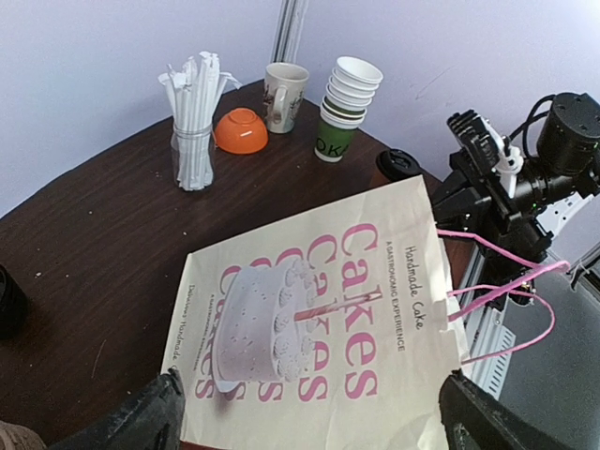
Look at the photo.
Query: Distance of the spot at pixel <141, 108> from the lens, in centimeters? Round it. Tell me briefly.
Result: Maybe 57 cm.
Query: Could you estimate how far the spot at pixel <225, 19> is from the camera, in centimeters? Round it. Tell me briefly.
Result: I'd estimate 59 cm.
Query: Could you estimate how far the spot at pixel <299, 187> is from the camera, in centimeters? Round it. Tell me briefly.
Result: Around 58 cm.
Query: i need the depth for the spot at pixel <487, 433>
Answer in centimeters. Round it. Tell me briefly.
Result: It's about 6 cm away.
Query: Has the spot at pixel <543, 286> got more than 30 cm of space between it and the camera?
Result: Yes.
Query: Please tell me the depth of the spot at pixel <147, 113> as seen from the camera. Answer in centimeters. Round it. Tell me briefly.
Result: It's roughly 59 cm from the lens.
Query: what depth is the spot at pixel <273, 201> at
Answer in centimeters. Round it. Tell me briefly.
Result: Estimated at 55 cm.
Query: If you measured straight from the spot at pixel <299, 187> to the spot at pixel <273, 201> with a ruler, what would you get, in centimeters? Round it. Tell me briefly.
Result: It comes to 6 cm.
